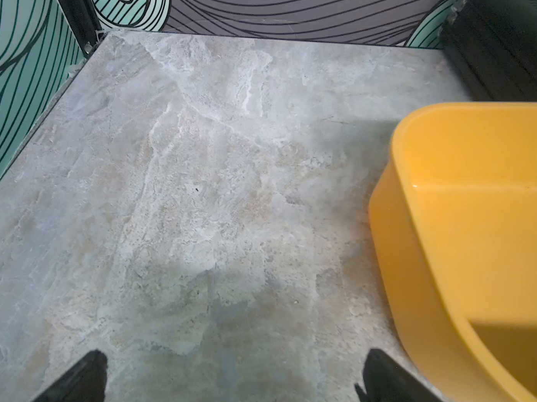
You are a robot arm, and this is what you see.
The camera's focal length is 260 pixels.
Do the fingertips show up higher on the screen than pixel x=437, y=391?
Yes.
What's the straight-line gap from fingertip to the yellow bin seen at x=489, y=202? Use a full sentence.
The gap from the gripper tips to the yellow bin is around 0.224 m.
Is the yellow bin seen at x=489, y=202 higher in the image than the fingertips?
Yes.
